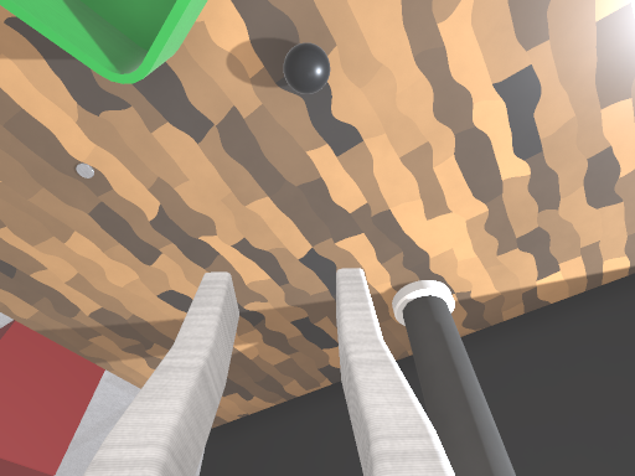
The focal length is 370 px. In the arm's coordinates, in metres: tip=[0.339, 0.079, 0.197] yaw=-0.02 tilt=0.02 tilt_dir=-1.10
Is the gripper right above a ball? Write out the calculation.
Ball: at (306, 68)
Going straight down, the gripper lands at: (297, 74)
Offset right in the image: about 0.008 m
Offset up in the image: about 0.004 m
Image right, in the arm's axes = (cos(yaw), sin(yaw)) = (cos(-0.02), sin(-0.02)) = (1.000, -0.020)
Image up, in the arm's axes = (-sin(yaw), cos(yaw)) = (0.020, 1.000)
Move = offset right * image right + offset up * image up = 0.008 * (1.000, -0.020) + 0.004 * (0.020, 1.000) = (0.008, 0.004) m
New position = tip + move = (0.339, 0.079) + (0.008, 0.004) = (0.347, 0.083) m
Distance to move = sqrt(0.008^2 + 0.004^2) = 0.009 m
Lined up (within 0.02 m)? 0.009 < 0.02, so yes
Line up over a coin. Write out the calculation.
Coin: at (84, 170)
Going straight down, the gripper lands at: (297, 74)
Offset right in the image: about -0.245 m
Offset up in the image: about -0.105 m
Image right, in the arm's axes = (cos(yaw), sin(yaw)) = (cos(-0.02), sin(-0.02)) = (1.000, -0.020)
Image up, in the arm's axes = (-sin(yaw), cos(yaw)) = (0.020, 1.000)
Move = offset right * image right + offset up * image up = -0.245 * (1.000, -0.020) + (-0.105) * (0.020, 1.000) = (-0.247, -0.100) m
New position = tip + move = (0.339, 0.079) + (-0.247, -0.100) = (0.092, -0.021) m
Distance to move = sqrt((-0.247)^2 + (-0.100)^2) = 0.266 m
Lined up already (within 0.02 m)? 0.266 >= 0.02, so no
